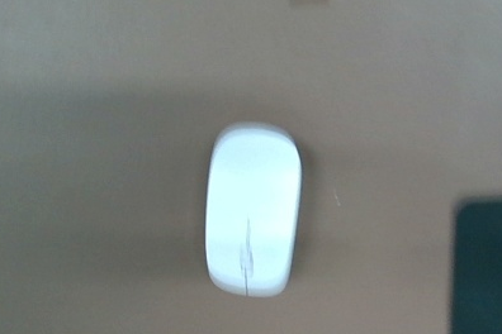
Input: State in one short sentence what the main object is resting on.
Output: The white computer mouse is resting on a plain brownish-grey surface.
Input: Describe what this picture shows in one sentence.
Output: A slightly blurry view shows a white computer mouse on a plain brownish-grey surface, with part of a dark, round-cornered object at the right edge.
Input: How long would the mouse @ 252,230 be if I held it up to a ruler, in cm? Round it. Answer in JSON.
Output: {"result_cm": 12}
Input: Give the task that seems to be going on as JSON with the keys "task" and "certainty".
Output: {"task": "possibly approaching a computer mouse to pick it up or move it", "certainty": "low"}
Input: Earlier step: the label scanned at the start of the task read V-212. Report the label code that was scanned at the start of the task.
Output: The scanned label code was V-212.
